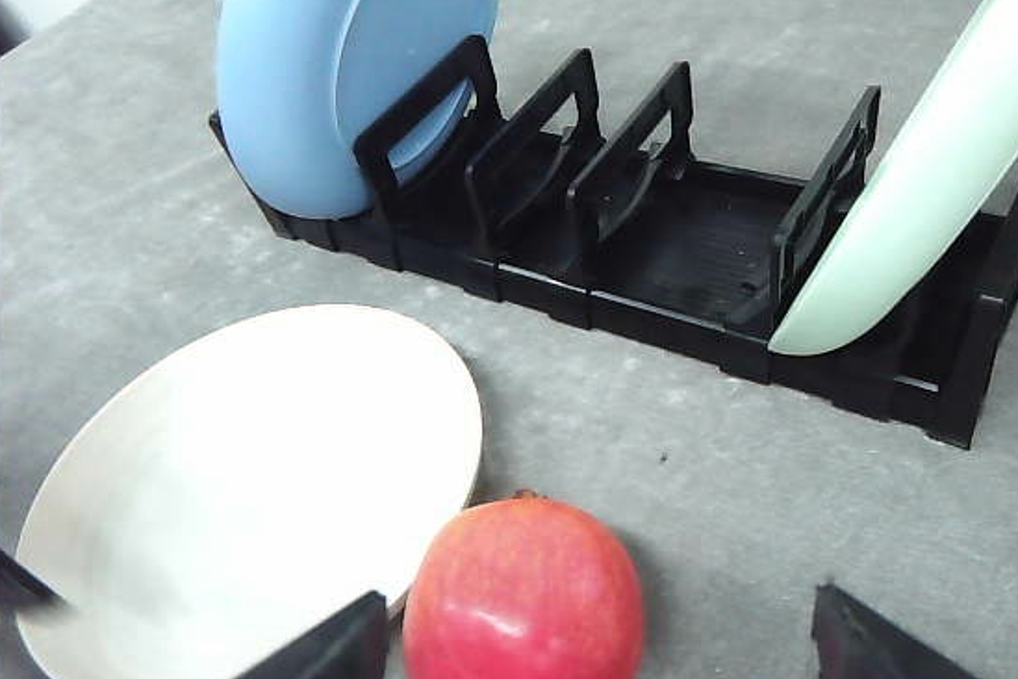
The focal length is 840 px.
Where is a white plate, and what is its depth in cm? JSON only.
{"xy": [232, 475], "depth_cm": 39.1}
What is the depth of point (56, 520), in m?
0.368
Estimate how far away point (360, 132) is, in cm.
40.2
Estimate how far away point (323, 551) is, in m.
0.351
